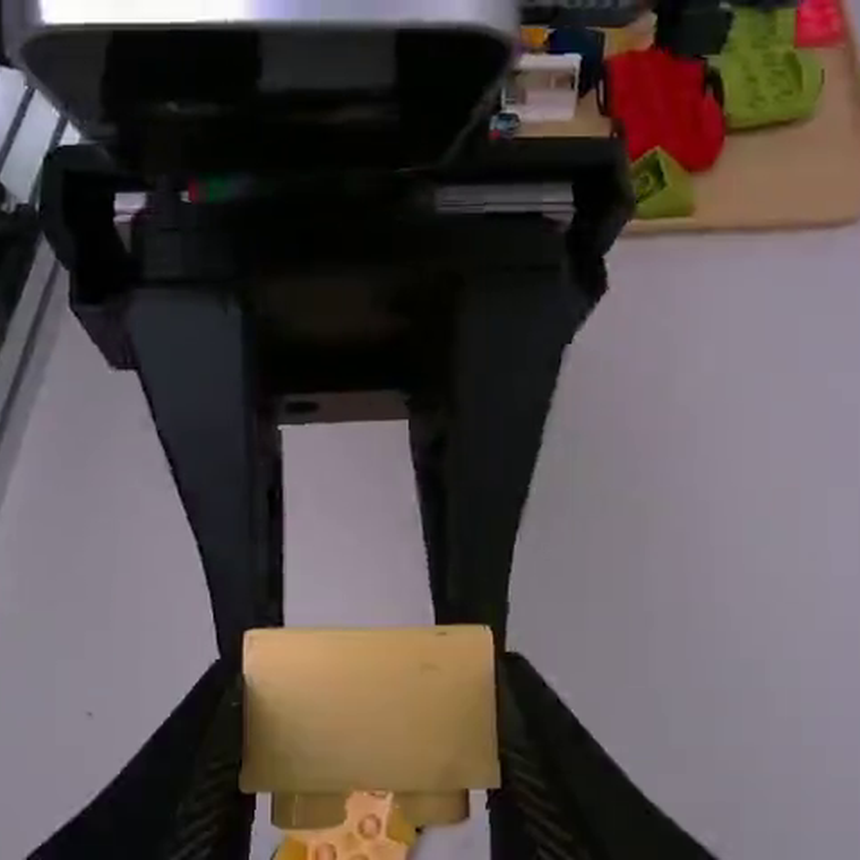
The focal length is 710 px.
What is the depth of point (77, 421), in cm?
44.0
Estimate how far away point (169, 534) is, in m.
0.397
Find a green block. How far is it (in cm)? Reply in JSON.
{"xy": [663, 187], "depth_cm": 40.2}
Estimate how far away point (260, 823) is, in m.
0.328
